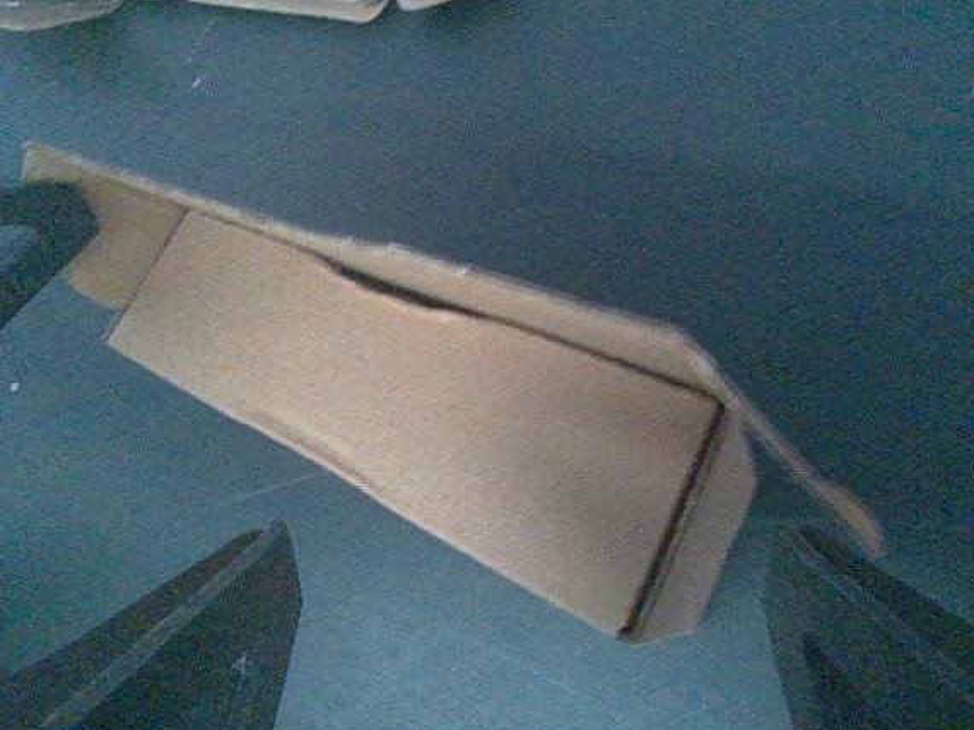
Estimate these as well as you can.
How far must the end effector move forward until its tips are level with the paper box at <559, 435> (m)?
0.044
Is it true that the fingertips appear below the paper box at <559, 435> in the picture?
Yes
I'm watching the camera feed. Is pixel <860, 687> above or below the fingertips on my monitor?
Below
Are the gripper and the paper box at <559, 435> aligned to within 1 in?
Yes
